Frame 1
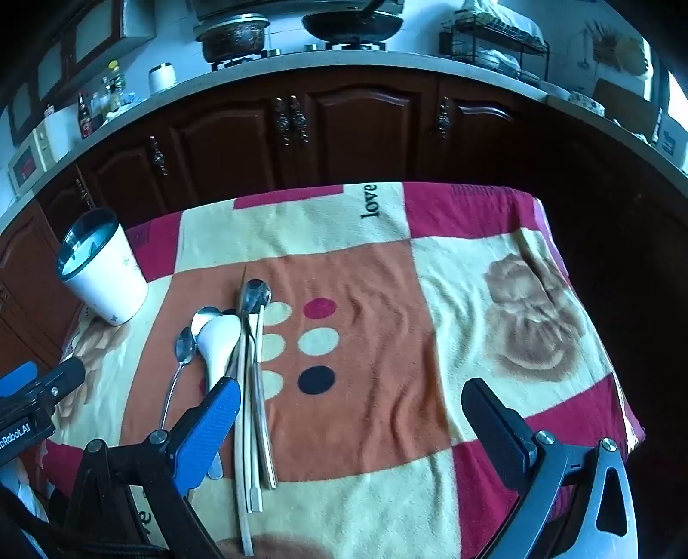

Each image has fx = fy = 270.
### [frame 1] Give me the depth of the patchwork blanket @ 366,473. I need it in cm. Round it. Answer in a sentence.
The patchwork blanket @ 366,473 has a depth from the camera of 18 cm.

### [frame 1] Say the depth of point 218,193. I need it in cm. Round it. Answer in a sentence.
Point 218,193 has a depth from the camera of 70 cm.

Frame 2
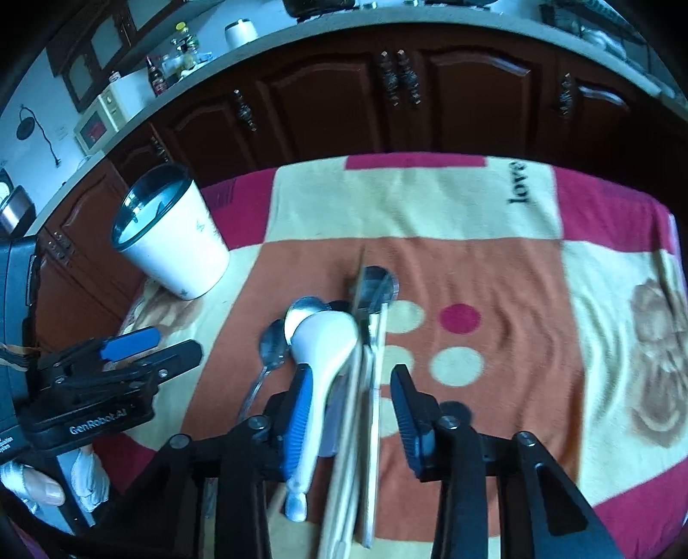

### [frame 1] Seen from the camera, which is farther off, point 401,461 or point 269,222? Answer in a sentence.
Of point 401,461 and point 269,222, the one farther from the camera is point 269,222.

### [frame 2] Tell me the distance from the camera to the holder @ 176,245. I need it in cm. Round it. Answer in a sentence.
The holder @ 176,245 sits 22 cm from the camera.

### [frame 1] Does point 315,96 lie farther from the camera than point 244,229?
yes

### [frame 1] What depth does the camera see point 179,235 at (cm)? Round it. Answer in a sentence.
Looking through the camera, point 179,235 is about 34 cm away.

